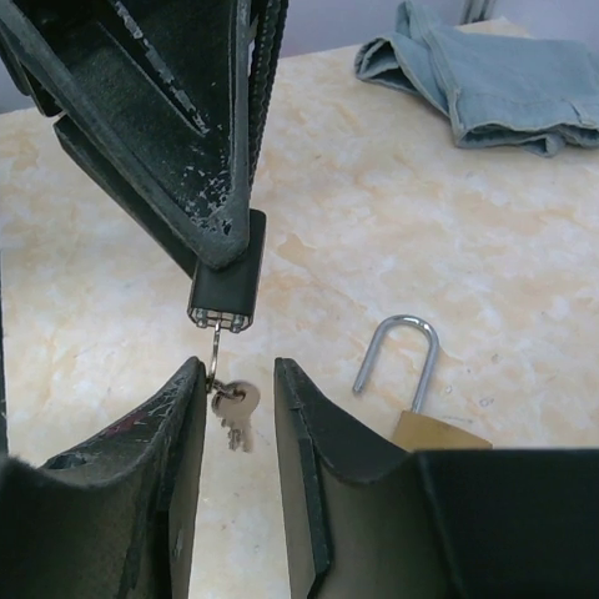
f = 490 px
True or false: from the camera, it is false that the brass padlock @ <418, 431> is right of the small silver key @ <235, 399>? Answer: false
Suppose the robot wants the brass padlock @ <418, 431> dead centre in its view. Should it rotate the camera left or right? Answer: right
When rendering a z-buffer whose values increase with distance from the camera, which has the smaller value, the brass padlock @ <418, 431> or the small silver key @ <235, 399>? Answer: the small silver key
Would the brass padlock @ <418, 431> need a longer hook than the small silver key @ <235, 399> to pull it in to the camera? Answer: yes
